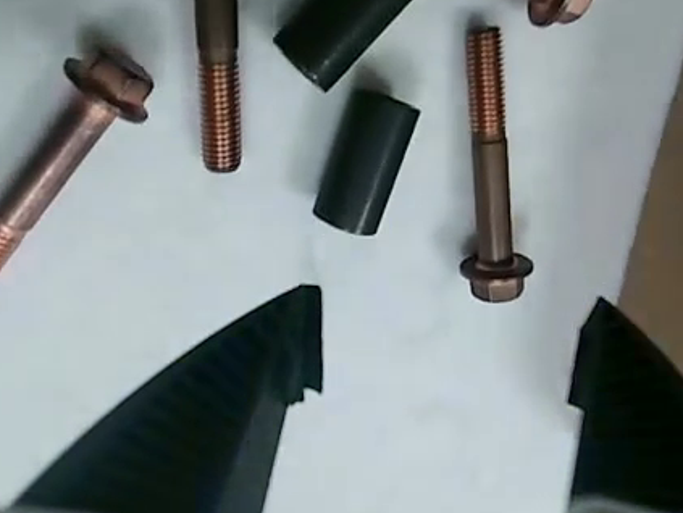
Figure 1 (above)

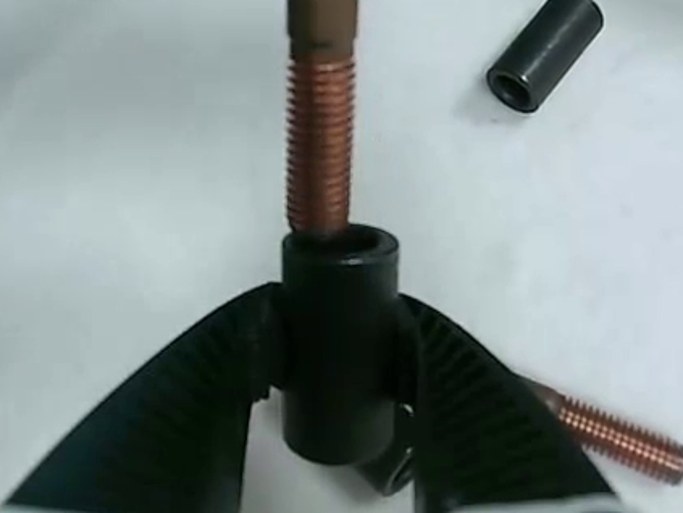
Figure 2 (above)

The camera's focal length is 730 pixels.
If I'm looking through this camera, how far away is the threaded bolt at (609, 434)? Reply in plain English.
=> Somewhere near 15.7 cm.
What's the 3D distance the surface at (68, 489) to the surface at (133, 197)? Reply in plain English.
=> Estimated: 15.3 cm.
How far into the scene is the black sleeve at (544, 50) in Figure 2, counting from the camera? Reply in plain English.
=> Depth: 19.6 cm.
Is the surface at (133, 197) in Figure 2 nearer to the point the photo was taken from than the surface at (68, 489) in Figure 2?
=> Nope
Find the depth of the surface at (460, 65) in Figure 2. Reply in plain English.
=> Close to 21.9 cm.
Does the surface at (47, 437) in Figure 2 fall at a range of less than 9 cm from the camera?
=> Nope
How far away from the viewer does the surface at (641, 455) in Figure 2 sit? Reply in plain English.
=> It's about 15.4 cm away.
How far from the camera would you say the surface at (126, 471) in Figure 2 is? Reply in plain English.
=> I'd say 8.9 cm.
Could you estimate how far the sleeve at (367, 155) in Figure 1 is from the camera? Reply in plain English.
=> I'd estimate 17.6 cm.
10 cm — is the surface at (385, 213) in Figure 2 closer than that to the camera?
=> Nope
